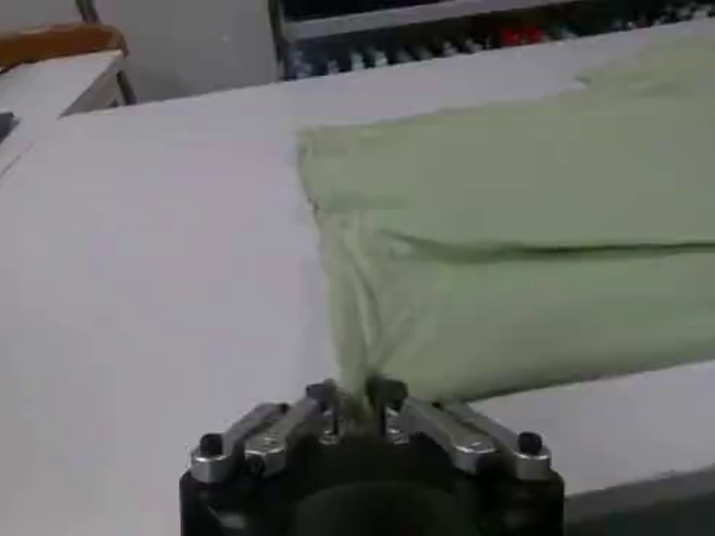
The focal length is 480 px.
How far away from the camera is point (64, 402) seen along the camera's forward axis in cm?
24.2

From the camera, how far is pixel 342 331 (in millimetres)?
261

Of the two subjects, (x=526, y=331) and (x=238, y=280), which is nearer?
(x=526, y=331)

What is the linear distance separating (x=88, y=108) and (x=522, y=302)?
74.0 centimetres

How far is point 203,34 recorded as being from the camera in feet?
5.691

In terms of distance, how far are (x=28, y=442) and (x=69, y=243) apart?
0.190 m

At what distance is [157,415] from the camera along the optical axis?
233 mm

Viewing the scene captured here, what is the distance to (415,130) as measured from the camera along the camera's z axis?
0.469m

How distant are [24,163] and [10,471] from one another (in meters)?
0.414

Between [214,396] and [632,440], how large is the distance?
0.632 feet

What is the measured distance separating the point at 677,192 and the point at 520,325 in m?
0.189

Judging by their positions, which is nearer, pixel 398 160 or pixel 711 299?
pixel 711 299

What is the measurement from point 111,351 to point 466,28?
5.172 ft

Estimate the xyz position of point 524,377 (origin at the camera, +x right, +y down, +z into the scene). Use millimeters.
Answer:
(81, 54, 239)

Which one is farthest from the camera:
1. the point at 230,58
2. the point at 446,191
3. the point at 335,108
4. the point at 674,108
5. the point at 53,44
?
the point at 230,58

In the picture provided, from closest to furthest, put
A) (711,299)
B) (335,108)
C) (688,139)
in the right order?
(711,299), (688,139), (335,108)

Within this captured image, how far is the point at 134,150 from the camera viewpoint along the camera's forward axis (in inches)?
19.85

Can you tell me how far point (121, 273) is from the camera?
0.330 meters

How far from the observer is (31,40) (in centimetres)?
138.6

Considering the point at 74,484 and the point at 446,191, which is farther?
the point at 446,191

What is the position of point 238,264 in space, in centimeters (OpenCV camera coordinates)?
(-8.3, -0.2, 32.9)

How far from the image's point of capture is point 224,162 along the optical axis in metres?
0.463

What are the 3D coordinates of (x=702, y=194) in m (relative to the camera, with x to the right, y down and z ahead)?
(0.243, -0.052, 0.355)
